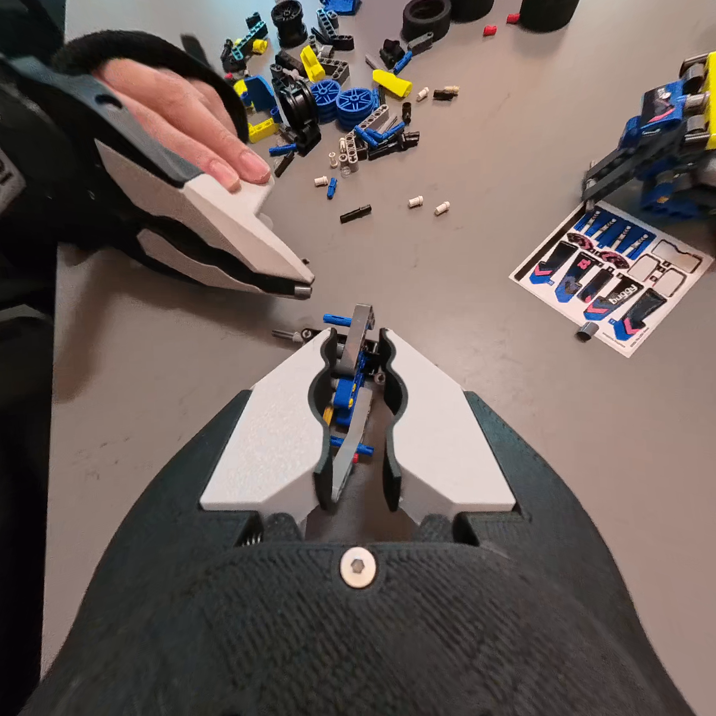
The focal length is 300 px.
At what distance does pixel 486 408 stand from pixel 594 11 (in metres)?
0.39

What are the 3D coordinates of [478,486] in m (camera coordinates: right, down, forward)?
(0.027, 0.028, 0.067)

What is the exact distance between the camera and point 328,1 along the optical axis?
306mm

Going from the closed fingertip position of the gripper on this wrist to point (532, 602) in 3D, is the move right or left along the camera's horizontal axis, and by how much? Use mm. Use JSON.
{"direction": "right", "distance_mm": 27}

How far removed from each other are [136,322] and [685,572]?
0.35 meters

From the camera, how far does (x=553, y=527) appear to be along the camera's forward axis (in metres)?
0.06

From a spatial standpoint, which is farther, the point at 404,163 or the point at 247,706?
the point at 404,163

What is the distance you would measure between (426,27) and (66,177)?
0.31m

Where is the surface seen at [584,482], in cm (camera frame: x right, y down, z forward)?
(11.5, 6.3, 15.2)

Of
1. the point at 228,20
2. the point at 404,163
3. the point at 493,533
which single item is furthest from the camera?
the point at 228,20

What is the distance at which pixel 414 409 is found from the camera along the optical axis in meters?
0.09

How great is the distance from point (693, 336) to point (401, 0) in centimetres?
39.6

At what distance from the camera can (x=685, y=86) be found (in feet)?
0.49

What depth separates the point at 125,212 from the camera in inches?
6.25

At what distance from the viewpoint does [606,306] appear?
178 millimetres

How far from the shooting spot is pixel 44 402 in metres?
0.22

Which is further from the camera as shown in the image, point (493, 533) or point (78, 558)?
point (78, 558)

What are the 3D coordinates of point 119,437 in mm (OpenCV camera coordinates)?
(-155, 52, 196)

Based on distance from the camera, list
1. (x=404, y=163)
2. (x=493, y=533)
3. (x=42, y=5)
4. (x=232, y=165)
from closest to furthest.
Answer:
(x=493, y=533) < (x=232, y=165) < (x=404, y=163) < (x=42, y=5)

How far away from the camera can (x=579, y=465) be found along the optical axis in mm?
155

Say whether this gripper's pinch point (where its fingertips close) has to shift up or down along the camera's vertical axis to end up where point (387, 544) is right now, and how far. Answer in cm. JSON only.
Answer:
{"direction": "down", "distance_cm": 4.7}

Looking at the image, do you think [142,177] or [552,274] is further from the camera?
[552,274]

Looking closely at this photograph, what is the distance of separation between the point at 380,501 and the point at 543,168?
0.25 metres

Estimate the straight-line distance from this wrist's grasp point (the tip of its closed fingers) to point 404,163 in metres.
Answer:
0.16

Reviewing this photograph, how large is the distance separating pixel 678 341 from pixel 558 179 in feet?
0.42

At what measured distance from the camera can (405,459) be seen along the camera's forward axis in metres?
0.07

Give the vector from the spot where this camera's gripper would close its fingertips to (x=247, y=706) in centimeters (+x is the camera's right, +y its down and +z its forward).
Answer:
(-1.4, 5.7, -11.6)
